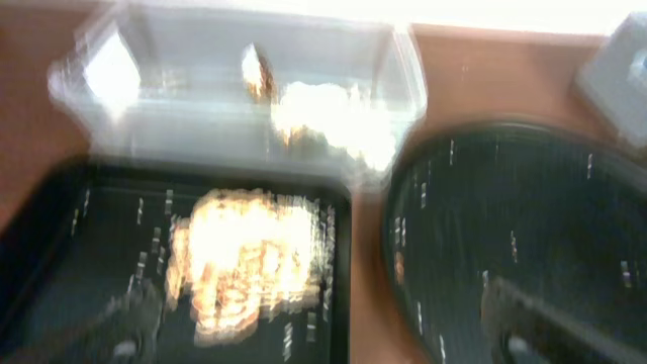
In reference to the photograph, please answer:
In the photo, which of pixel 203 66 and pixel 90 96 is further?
pixel 203 66

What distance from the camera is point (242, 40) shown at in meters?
0.403

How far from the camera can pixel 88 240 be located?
0.934 ft

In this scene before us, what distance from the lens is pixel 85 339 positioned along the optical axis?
6.7 centimetres

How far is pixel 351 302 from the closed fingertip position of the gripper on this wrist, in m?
0.192

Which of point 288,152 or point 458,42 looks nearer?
point 288,152

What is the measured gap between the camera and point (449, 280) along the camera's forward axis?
28.9cm

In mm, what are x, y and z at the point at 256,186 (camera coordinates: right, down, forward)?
(-66, 3, 322)

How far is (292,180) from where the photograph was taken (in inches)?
12.72

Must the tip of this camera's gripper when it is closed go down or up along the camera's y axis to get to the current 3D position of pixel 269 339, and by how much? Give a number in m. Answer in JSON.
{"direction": "down", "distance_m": 0.086}

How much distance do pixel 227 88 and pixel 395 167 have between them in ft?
0.780

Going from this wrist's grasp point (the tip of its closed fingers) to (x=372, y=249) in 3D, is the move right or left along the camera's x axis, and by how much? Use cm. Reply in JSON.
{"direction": "right", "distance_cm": 4.6}

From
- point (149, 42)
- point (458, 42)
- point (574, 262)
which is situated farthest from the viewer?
point (458, 42)

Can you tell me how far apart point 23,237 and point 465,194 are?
0.400 meters

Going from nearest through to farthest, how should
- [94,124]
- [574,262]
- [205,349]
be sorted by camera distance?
[205,349] < [94,124] < [574,262]

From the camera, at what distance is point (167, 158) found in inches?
12.62

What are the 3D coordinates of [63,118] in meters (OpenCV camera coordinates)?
(-0.300, -0.074, 0.374)

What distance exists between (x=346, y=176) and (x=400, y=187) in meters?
0.058

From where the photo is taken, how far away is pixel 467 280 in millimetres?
291

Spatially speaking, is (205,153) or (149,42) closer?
(205,153)

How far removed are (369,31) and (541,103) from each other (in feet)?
0.927

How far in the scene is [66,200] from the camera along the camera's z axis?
294 millimetres

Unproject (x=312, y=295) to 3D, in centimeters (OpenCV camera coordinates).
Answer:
(-0.9, 9.4, 27.3)

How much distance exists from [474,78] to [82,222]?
529 mm

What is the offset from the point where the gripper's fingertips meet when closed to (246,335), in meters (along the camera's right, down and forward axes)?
(-0.058, 0.083, 0.154)

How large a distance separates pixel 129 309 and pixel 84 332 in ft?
0.046

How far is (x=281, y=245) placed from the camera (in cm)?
29.5
